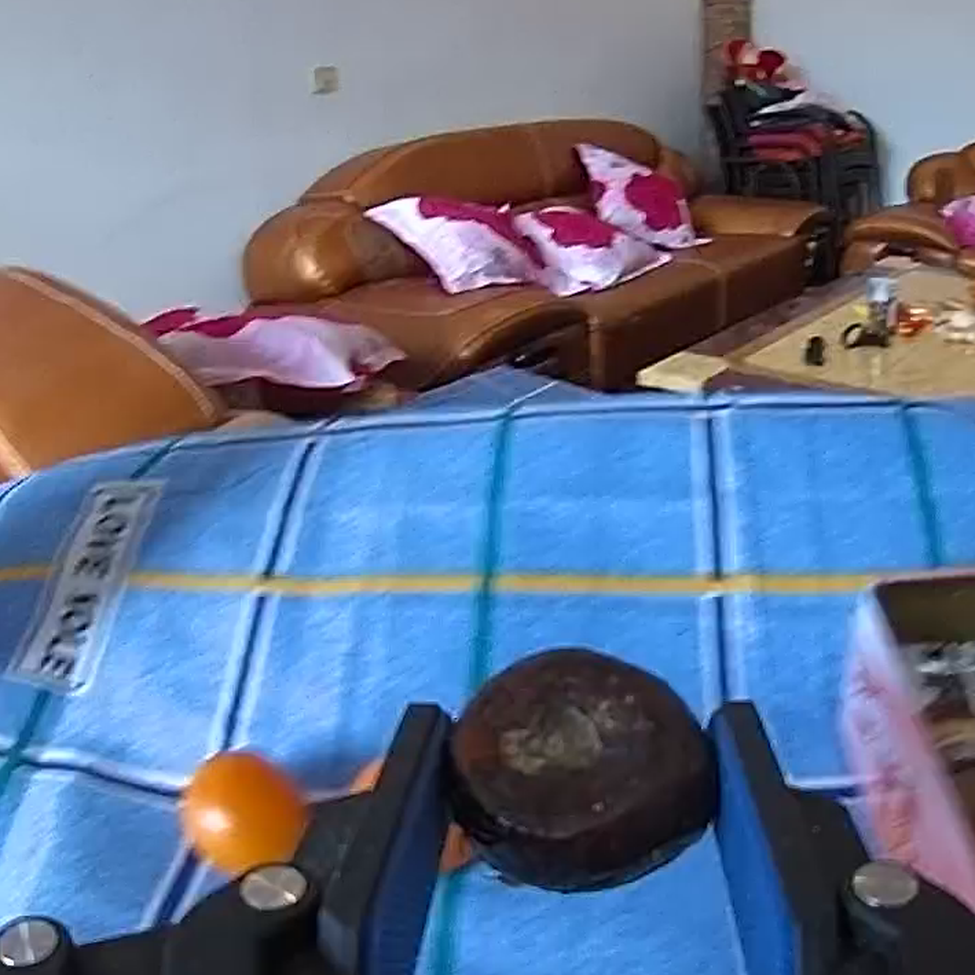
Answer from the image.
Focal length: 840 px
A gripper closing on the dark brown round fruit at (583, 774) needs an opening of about 35 mm.
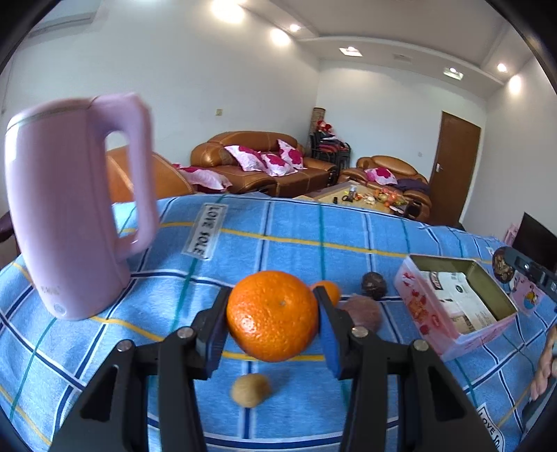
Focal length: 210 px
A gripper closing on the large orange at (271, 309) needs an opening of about 42 mm.
